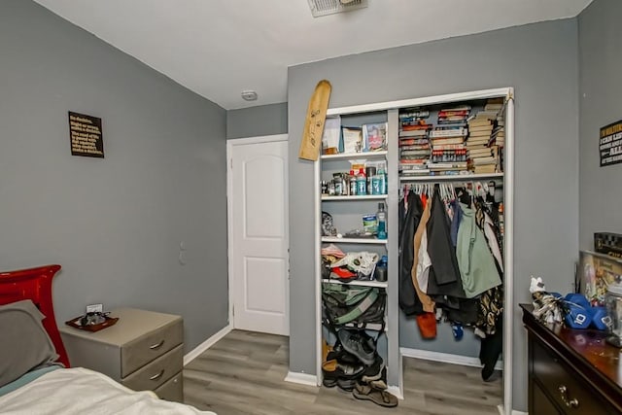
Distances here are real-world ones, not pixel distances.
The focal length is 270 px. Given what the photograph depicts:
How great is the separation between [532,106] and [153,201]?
288 cm

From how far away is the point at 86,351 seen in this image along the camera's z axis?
59.1 inches

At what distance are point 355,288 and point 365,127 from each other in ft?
4.34

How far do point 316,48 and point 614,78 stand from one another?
1.73 metres

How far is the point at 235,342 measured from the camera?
293 cm

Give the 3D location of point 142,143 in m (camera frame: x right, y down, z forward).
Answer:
(-1.36, -0.52, 2.18)

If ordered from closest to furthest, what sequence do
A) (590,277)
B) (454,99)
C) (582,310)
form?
(582,310)
(590,277)
(454,99)

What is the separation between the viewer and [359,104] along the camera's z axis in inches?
83.0

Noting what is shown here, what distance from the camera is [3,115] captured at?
4.57 feet

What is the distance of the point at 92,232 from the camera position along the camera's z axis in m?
1.81

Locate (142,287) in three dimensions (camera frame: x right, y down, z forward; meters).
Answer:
(-1.35, 0.64, 2.16)

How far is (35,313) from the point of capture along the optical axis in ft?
4.45

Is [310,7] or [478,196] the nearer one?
[310,7]

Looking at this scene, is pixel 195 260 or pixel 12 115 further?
pixel 195 260

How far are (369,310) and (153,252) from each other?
1.84 m

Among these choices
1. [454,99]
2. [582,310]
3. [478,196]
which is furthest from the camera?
[478,196]

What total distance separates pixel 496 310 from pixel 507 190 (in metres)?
0.96

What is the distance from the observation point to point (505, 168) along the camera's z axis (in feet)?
5.91

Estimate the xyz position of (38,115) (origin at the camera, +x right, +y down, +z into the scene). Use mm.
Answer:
(-1547, -524, 1532)

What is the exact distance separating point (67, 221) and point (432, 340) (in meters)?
3.04

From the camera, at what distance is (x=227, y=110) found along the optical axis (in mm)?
3227

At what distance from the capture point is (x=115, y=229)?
1957 mm

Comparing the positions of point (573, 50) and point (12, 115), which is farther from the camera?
point (573, 50)
